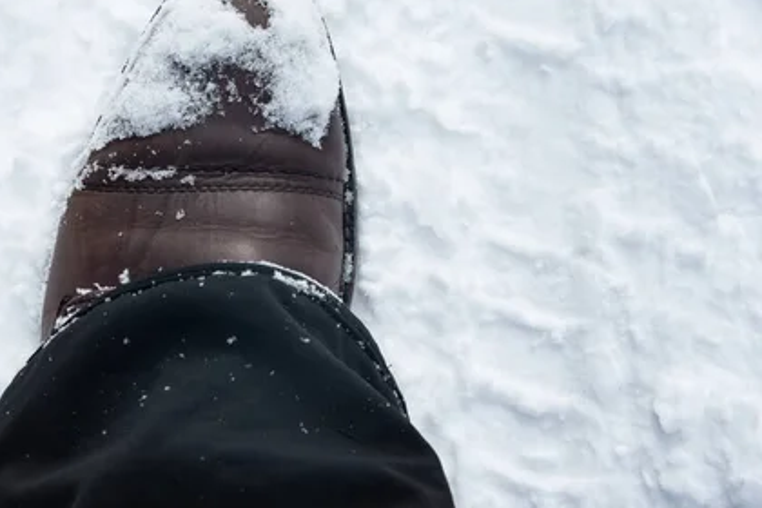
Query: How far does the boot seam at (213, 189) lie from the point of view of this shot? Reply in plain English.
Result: As far as I can tell, the boot seam at (213, 189) is 50.7 centimeters from the camera.
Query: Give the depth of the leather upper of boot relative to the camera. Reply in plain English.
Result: The leather upper of boot appears at a camera distance of 50.7 centimeters.
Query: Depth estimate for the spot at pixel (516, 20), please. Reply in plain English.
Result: The estimated depth of the spot at pixel (516, 20) from the camera is 55.3 centimeters.
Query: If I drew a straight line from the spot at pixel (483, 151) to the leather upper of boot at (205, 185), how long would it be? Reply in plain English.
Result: The 3D distance between the spot at pixel (483, 151) and the leather upper of boot at (205, 185) comes to 12.0 centimeters.
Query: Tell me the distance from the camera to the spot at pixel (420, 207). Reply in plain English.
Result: Seen from the camera, the spot at pixel (420, 207) lies at a depth of 54.4 centimeters.
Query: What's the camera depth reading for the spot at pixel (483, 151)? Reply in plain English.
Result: The camera sees the spot at pixel (483, 151) at a depth of 54.9 centimeters.
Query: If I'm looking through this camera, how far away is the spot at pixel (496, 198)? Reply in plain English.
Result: Seen from the camera, the spot at pixel (496, 198) lies at a depth of 54.7 centimeters.
